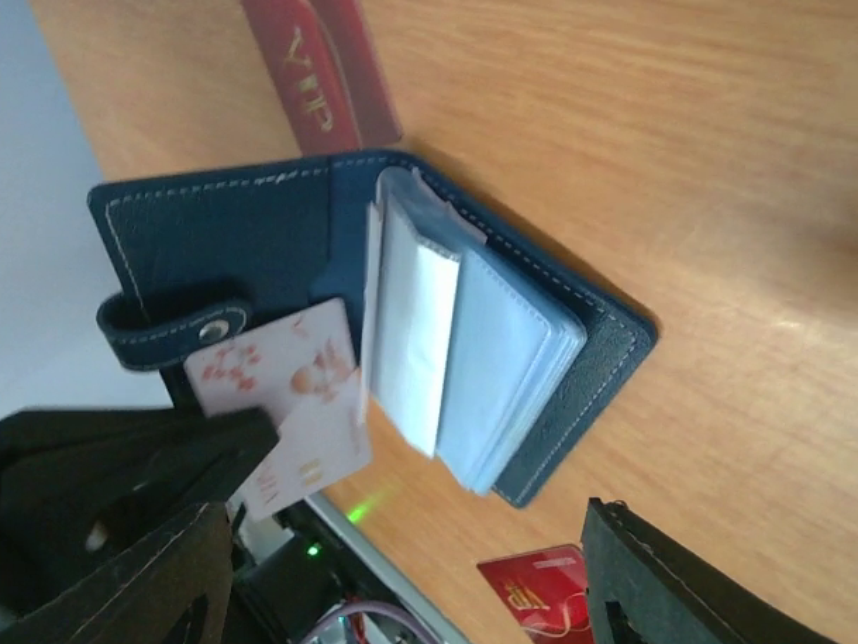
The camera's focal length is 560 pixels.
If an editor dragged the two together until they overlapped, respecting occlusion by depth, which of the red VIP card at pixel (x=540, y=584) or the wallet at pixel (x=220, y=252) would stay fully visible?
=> The wallet
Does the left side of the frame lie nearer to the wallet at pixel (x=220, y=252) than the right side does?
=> Yes
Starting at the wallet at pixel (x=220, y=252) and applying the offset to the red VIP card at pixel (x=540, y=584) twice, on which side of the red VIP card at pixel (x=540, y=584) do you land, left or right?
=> Right
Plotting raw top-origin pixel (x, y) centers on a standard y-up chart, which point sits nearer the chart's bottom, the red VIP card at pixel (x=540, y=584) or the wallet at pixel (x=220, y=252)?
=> The wallet
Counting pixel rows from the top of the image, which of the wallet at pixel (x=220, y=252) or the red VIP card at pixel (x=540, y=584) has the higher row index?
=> The red VIP card
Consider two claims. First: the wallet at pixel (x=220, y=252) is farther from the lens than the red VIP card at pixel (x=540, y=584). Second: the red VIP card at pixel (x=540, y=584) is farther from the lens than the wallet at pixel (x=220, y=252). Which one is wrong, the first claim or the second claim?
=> The first claim
